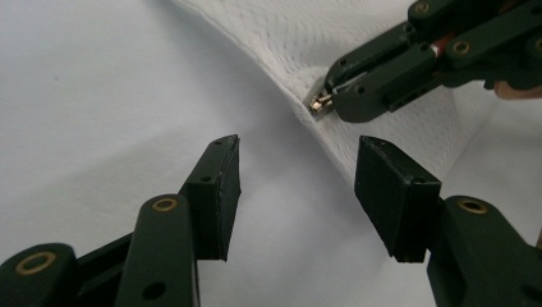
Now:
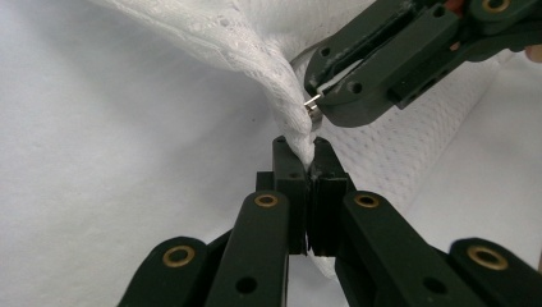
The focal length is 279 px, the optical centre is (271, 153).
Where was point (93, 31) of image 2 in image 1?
[189, 32]
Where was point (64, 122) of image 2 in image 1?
[163, 93]
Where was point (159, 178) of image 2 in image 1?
hidden
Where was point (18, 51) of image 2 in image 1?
[137, 39]
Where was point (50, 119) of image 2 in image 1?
[154, 89]
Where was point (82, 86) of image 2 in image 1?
[177, 69]
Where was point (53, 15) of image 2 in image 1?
[162, 18]
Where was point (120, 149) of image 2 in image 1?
[200, 118]
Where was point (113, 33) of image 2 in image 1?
[202, 35]
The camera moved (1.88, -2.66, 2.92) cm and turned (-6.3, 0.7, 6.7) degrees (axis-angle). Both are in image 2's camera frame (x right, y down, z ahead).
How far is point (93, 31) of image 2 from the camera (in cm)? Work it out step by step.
Same point in image 1: (189, 32)
Lens distortion: small
With the camera's turn undone = (189, 32) rotated by (6.3, -0.7, -6.7) degrees = (164, 5)
Parallax in x = 164 - 93 = 71 px
Pixels from centre = 164 - 271 = -107 px
Depth = (focal length * move right - pixels from centre * move ahead) / parallax = (279 * 1.88 - (-107) * 2.92) / 71 = (524.52 - (-312.44)) / 71 = 836.96 / 71 = 11.8 cm
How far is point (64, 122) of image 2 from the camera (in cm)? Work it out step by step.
Same point in image 1: (163, 93)
Lens distortion: small
With the camera's turn undone = (163, 93) rotated by (6.3, -0.7, -6.7) degrees = (148, 74)
Parallax in x = 148 - 64 = 84 px
Pixels from centre = 148 - 271 = -123 px
Depth = (focal length * move right - pixels from centre * move ahead) / parallax = (279 * 1.88 - (-123) * 2.92) / 84 = (524.52 - (-359.16)) / 84 = 883.68 / 84 = 10.5 cm
